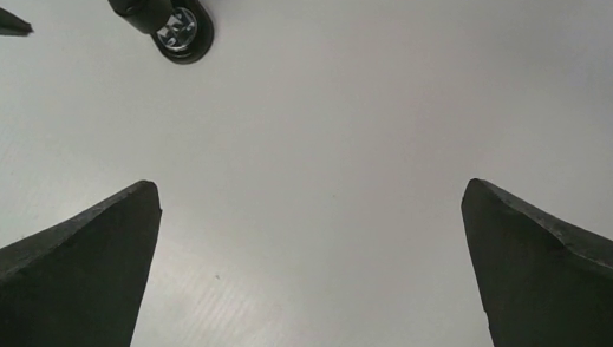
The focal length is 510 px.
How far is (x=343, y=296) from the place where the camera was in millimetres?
324

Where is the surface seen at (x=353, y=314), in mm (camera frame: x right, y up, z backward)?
(30, -87, -323)

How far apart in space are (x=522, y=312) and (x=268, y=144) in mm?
240

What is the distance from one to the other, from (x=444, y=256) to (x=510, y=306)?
0.649ft

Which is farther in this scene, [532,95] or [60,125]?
[60,125]

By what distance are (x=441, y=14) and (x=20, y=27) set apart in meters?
0.244

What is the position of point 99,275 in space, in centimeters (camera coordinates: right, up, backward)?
(-4.4, -2.1, -11.0)

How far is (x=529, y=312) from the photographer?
0.107m

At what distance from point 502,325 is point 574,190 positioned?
0.667 ft

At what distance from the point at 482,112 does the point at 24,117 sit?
0.326 metres

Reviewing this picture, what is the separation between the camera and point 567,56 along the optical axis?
0.292 m

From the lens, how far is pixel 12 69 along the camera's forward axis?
0.381m

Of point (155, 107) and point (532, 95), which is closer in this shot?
point (532, 95)

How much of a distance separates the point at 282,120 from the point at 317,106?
2.5 cm

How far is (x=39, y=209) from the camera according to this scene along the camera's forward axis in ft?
1.232

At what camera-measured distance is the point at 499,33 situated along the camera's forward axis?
300mm

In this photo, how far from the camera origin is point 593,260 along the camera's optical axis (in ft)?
0.288

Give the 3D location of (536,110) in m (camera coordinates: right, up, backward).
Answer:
(0.137, 0.038, -0.296)

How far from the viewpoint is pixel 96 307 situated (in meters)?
0.109

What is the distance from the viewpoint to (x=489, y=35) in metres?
0.301

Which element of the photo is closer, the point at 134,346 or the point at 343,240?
the point at 343,240
